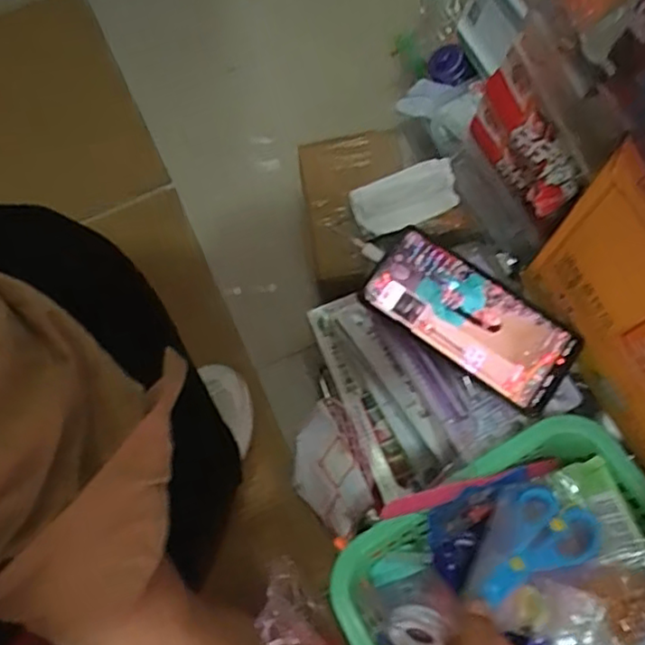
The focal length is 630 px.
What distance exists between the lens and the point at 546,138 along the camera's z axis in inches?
18.13

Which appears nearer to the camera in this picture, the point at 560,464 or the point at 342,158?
the point at 560,464

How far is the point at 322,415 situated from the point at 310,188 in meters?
0.271

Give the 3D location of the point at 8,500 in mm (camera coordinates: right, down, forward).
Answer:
(-118, 67, 239)

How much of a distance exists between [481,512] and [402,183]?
27.0 centimetres

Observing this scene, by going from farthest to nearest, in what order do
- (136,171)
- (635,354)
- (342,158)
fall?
(136,171) > (342,158) > (635,354)

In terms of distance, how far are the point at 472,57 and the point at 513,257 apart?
258 millimetres

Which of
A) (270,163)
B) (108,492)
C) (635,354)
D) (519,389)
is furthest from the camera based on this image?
(270,163)

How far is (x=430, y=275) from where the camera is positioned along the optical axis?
49.3cm

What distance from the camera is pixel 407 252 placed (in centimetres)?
49.5

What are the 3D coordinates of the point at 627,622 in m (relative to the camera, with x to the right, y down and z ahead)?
(0.203, 0.200, 0.422)

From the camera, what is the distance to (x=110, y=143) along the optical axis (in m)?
1.167

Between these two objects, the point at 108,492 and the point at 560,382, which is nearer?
the point at 108,492

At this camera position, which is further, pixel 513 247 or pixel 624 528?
pixel 513 247

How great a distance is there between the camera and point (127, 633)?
0.855 feet

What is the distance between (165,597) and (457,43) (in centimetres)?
66.7

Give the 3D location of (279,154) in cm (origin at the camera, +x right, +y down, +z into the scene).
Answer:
(-5.5, -21.5, 81.0)

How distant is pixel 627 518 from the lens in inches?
17.59

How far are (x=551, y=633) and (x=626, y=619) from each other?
0.054 meters

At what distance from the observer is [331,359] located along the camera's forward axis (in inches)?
25.77

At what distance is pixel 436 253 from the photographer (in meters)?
0.496

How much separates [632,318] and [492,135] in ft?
0.675

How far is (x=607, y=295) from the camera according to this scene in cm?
43.0
